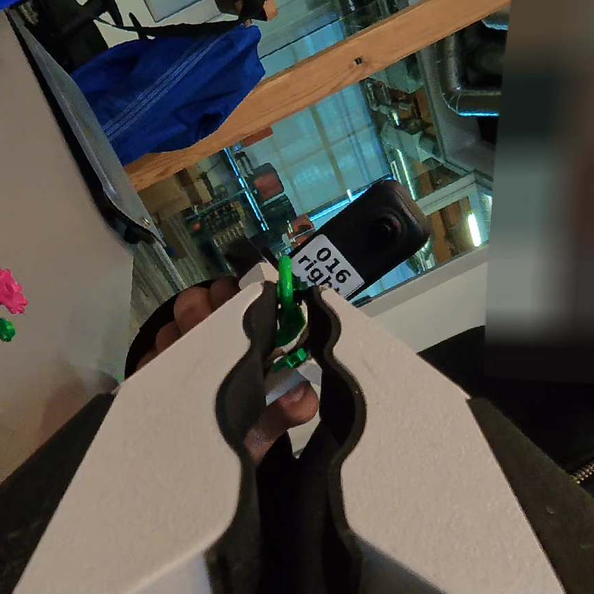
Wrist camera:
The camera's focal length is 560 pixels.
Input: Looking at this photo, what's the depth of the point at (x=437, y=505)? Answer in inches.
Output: 2.9
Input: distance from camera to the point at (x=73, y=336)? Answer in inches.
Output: 11.0
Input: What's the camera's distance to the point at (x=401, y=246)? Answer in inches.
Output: 12.8
